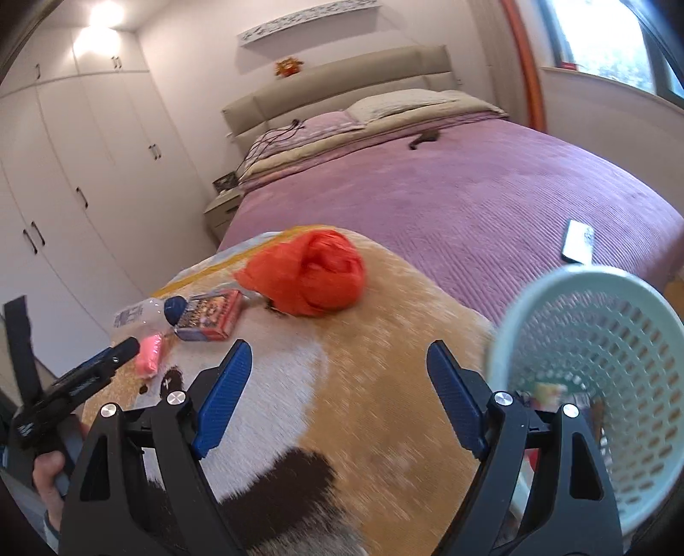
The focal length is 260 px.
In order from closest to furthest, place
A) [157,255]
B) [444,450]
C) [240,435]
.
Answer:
[444,450] → [240,435] → [157,255]

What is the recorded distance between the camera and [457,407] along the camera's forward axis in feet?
0.269

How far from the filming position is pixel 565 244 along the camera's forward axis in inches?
16.54

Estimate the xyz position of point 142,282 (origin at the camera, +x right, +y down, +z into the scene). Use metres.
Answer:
(-1.137, 0.023, 1.199)

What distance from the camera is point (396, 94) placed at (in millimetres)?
1469

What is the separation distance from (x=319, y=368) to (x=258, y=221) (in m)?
0.943

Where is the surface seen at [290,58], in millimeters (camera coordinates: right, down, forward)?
(-411, -1768, 1541)

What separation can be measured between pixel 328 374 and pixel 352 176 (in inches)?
39.44

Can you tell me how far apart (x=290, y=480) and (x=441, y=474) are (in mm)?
101

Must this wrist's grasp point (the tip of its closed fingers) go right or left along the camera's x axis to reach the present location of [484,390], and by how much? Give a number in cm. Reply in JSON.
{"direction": "right", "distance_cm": 5.1}

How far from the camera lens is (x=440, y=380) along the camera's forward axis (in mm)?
101

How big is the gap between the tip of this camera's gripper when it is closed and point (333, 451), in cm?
8.3

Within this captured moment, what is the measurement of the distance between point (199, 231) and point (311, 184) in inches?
50.83

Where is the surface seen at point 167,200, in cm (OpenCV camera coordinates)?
(-128.1, -57.1, 157.2)

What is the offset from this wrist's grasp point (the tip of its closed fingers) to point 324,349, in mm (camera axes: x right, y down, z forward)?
(-15, 22, 85)

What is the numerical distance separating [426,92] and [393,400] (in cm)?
193.9

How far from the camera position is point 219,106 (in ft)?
5.693

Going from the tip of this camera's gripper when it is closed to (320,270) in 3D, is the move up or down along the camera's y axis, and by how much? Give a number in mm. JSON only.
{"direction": "up", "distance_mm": 43}

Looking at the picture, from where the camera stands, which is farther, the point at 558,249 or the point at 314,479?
the point at 558,249

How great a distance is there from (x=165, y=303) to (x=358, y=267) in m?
0.263

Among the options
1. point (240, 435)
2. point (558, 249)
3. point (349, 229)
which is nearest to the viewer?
point (240, 435)

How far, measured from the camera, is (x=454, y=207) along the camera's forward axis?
0.658 meters

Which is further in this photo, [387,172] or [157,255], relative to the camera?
[157,255]

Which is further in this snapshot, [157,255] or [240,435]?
[157,255]

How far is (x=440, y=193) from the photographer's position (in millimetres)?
735

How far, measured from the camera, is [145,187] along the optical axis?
134.0 centimetres

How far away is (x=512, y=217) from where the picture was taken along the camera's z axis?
21.46 inches
